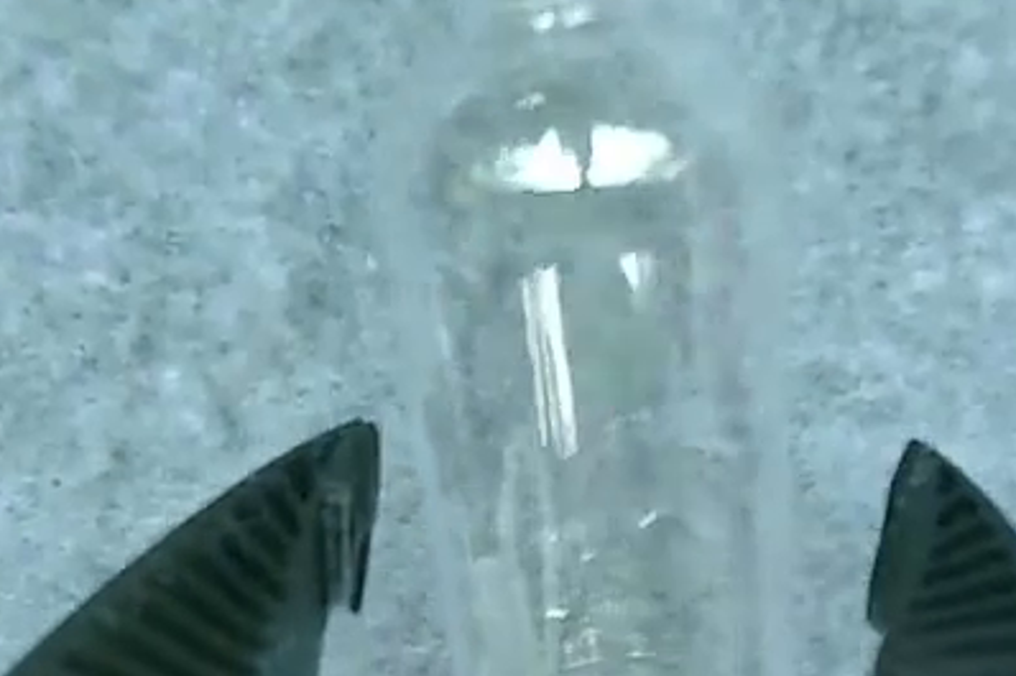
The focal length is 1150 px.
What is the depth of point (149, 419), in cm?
15.1
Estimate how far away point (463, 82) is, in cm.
13.3
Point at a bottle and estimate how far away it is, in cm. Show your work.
Pixel: (580, 241)
Opposite edges: (406, 375), (772, 340)
Size in the image = √((772 − 406)² + (375 − 340)²) = 368 px
True size ≈ 4.7 cm
Depth = focal length × true size / size in the image = 1150 × 4.7 / 368 = 14.7 cm
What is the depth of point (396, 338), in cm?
14.5
